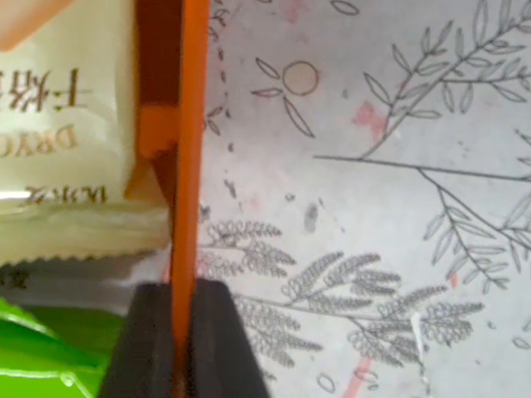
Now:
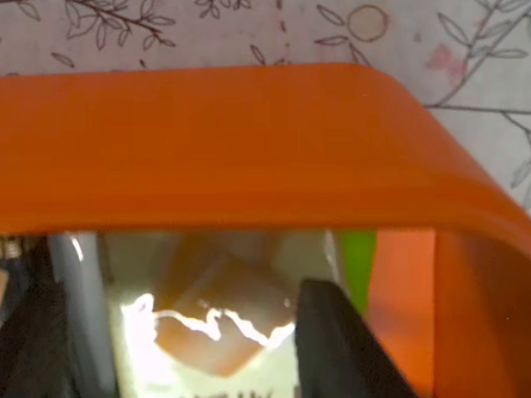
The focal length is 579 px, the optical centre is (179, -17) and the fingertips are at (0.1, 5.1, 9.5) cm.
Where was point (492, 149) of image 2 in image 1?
[408, 201]
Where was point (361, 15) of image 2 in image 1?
[295, 70]
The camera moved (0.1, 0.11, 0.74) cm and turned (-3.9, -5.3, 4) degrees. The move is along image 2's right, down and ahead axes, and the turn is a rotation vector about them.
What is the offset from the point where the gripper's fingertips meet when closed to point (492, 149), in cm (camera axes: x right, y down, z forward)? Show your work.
Same point in image 1: (408, 201)
Lens distortion: small
Corrected for the turn = (408, 201) rotated by (3.9, 5.3, -4) degrees = (480, 147)
Disparity in x = 480 - 492 = -12 px
Pixels from centre = 480 - 179 = 301 px
Depth = (focal length * move right - pixels from centre * move ahead) / disparity = (579 * 0.1 - 301 * 0.74) / (-12) = (57.9 - 222.74) / (-12) = -164.84 / (-12) = 13.7 cm
Right of the camera ≈ 7.4 cm
Down from the camera ≈ 3.7 cm
From the fingertips = (right, down, depth) - fingertips = (7.4, 3.7, 13.7) - (0.1, 5.1, 9.5) = (7.3, -1.4, 4.2) cm
Would closing now pinch that exact spot? no
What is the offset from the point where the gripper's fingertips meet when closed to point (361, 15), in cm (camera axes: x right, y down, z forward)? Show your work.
Same point in image 1: (295, 70)
Lens distortion: small
Corrected for the turn = (295, 70) rotated by (3.9, 5.3, -4) degrees = (355, 21)
Disparity in x = 355 - 361 = -6 px, too small to triangulate
Depth by eye ≈ 12.9 cm
Right of the camera = (x - centre x) * depth / focal length = (361 - 179) * 12.9 / 579 = 4.1 cm
Down from the camera = (y - centre y) * depth / focal length = (15 - (-17)) * 12.9 / 579 = 0.7 cm
From the fingertips = (right, down, depth) - fingertips = (4.1, 0.7, 12.9) - (0.1, 5.1, 9.5) = (4.0, -4.4, 3.4) cm
Would closing now pinch that exact spot? no
